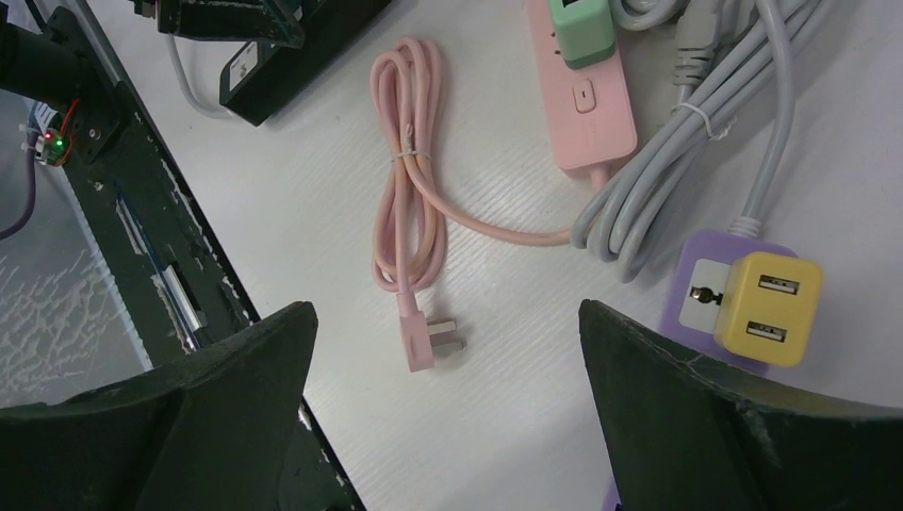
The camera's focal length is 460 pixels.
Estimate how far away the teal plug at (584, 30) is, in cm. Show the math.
True size ≈ 2.7 cm
Edge pixels: (556, 36), (612, 25)
Size in pixels = √((612 - 556)² + (36 - 25)²) = 57 px
Depth = focal length × true size / size in pixels = 460 × 2.7 / 57 = 21.8 cm
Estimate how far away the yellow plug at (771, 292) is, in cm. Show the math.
True size ≈ 4.0 cm
Edge pixels: (754, 358), (782, 255)
Size in pixels = √((782 - 754)² + (358 - 255)²) = 107 px
Depth = focal length × true size / size in pixels = 460 × 4.0 / 107 = 17.2 cm
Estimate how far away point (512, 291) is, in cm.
28.6
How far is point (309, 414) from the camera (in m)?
0.34
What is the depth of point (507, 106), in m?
0.30
